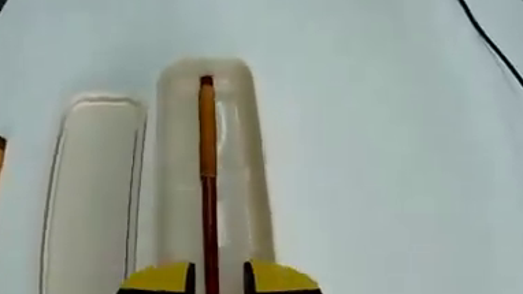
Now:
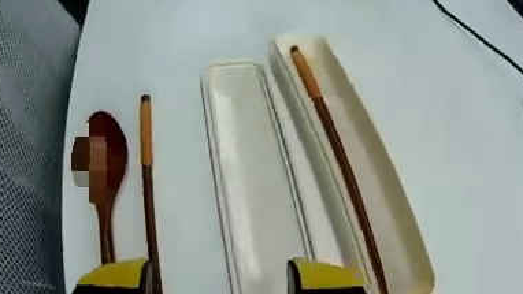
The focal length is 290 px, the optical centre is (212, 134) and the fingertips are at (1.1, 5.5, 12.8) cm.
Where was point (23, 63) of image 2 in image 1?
out of view
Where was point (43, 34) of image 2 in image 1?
out of view
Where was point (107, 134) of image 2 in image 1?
out of view
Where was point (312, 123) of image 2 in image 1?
[181, 196]
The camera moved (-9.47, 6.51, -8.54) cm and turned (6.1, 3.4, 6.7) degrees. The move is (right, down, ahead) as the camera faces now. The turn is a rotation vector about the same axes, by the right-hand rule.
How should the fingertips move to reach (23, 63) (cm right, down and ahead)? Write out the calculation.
Same point in image 1: out of view, so can't triangulate
Depth by eye ~ 21.1 cm
Right of the camera ~ -16.6 cm
Down from the camera ~ -6.3 cm
From the fingertips = (right, down, depth) - fingertips = (-16.6, -6.3, 21.1) - (1.1, 5.5, 12.8) = (-17.7, -11.8, 8.3) cm
Would the fingertips close on that exact spot? no
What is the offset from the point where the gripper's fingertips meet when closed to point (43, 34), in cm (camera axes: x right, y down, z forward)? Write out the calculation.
Same point in image 1: out of view, so can't triangulate
Depth by eye ~ 24.0 cm
Right of the camera ~ -16.8 cm
Down from the camera ~ -9.9 cm
From the fingertips = (right, down, depth) - fingertips = (-16.8, -9.9, 24.0) - (1.1, 5.5, 12.8) = (-17.9, -15.4, 11.2) cm
Would the fingertips close on that exact spot? no
